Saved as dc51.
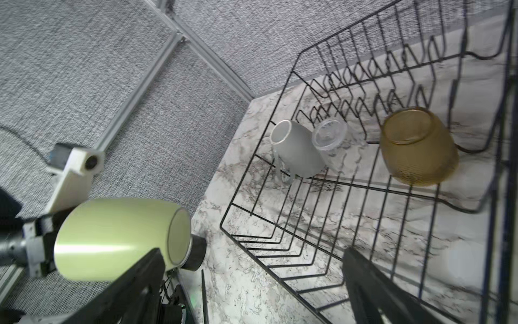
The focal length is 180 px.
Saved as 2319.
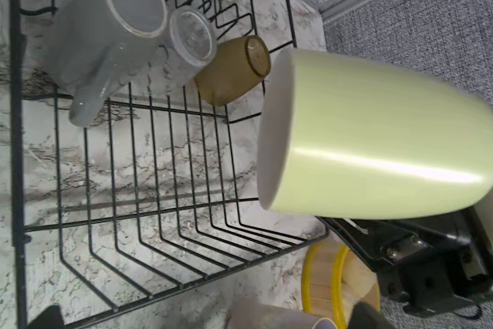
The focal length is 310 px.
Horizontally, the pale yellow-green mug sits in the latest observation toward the right.
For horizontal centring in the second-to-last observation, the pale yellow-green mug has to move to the right.
